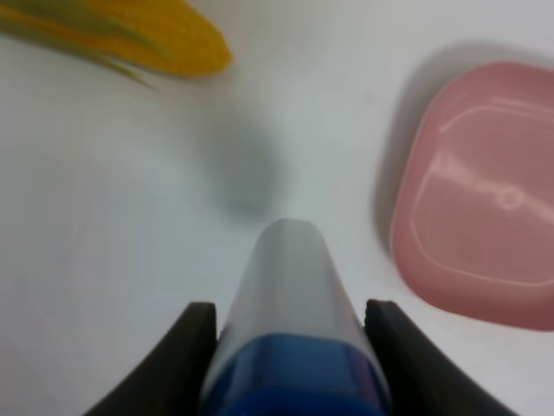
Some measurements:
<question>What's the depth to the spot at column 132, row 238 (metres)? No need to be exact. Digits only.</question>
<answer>0.29</answer>
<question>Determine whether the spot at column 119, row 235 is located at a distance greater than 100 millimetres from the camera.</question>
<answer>yep</answer>
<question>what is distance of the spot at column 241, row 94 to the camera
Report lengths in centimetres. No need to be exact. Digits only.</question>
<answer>28</answer>
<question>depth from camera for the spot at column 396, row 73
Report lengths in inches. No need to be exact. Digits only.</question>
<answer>11</answer>
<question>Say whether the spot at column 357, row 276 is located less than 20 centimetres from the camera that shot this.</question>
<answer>nope</answer>
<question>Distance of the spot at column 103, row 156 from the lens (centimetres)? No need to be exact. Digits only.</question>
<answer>29</answer>
